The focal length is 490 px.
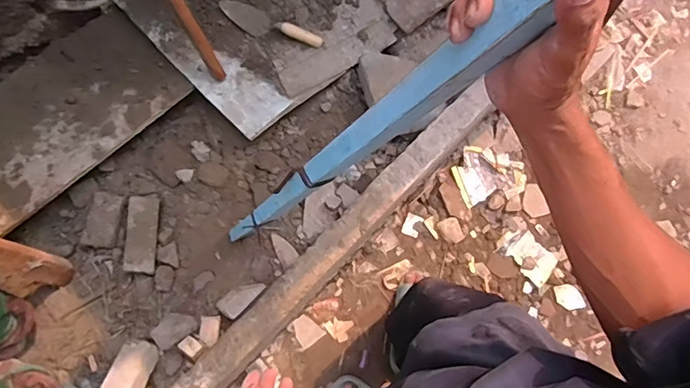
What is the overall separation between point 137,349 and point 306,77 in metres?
0.868

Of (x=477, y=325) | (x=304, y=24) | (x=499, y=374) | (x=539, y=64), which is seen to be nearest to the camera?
(x=539, y=64)

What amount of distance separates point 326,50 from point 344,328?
2.755ft

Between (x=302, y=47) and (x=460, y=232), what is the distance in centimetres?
76.2

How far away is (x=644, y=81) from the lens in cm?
176.1

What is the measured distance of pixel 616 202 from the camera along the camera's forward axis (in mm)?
373

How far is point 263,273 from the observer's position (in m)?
1.342

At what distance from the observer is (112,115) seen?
136.8 centimetres

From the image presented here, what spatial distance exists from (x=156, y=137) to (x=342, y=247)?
2.147ft

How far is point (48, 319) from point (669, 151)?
2.010 m

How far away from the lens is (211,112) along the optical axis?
1.438 m

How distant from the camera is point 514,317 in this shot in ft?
2.156

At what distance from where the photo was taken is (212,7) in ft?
4.767

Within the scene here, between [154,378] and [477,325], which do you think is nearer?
[477,325]

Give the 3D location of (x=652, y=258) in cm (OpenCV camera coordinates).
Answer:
(23.5, 4.9, 37.4)

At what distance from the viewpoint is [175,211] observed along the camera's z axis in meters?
1.372

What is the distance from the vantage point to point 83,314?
4.265 ft

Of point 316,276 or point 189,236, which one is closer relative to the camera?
point 316,276

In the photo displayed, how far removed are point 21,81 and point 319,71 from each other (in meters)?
0.865

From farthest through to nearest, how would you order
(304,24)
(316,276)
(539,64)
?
(304,24), (316,276), (539,64)

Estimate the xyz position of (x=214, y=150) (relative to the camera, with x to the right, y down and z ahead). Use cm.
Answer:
(-37.7, -12.6, 141.5)

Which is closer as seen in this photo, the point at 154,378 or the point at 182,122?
the point at 154,378

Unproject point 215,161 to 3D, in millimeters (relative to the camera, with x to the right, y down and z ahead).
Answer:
(-373, -93, 1407)
